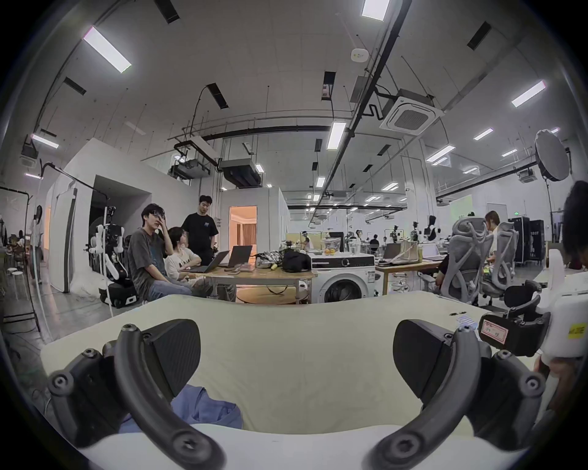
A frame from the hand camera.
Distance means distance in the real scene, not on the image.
(1) How much distance lies between the spot at pixel <316, 276> and the spot at pixel <424, 266>, point to point?
Solution: 3.6 ft.
(2) Find the depth of the spot at pixel <383, 156>.
Solution: 24.0 ft.
(3) how far away is the spot at pixel <316, 276> from the camera in this shot
Solution: 4.8 ft.
(4) Quick one: the spot at pixel <223, 328> or the spot at pixel <424, 266>, which is farther out from the camera?
Solution: The spot at pixel <424, 266>.
(5) Taking depth into account, what's the distance between the spot at pixel <223, 328> and the spot at pixel <332, 249>?
Solution: 4.1 ft.
(6) From the camera, how far is the spot at pixel <263, 196>?
Solution: 21.4 ft.
(7) From where the camera is, is the spot at pixel <332, 249> the more distant one compared to the spot at pixel <268, 232>? Answer yes or no.
Solution: No.
(8) How far would I have to move to get from the spot at pixel <383, 156> to the spot at pixel <268, 232> in a straight line?
Solution: 21.8 ft.
